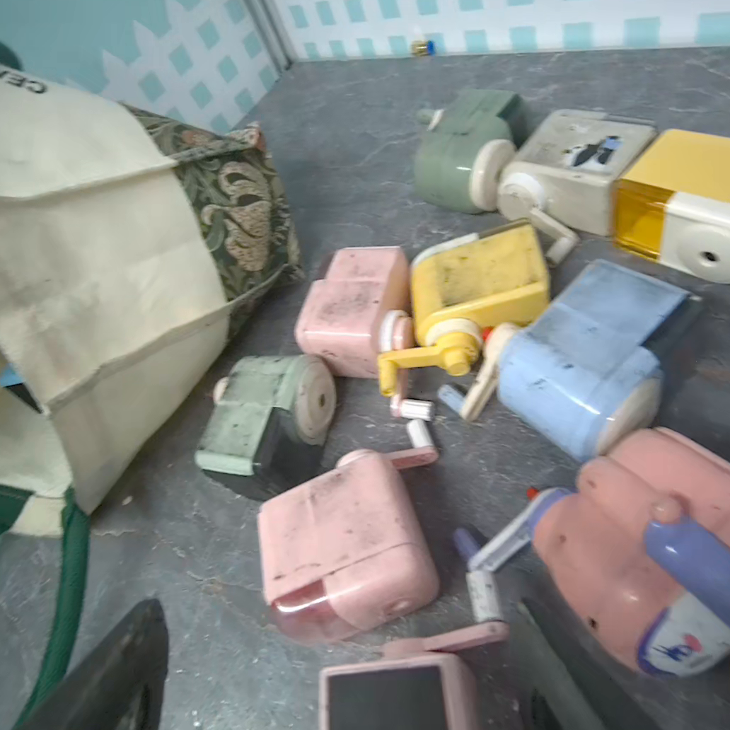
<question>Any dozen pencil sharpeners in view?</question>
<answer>yep</answer>
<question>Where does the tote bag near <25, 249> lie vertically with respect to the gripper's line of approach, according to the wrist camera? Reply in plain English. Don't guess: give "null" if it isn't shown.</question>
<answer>Estimate: 2.1 cm up.</answer>
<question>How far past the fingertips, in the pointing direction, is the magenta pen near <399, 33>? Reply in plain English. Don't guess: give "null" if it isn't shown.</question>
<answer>null</answer>
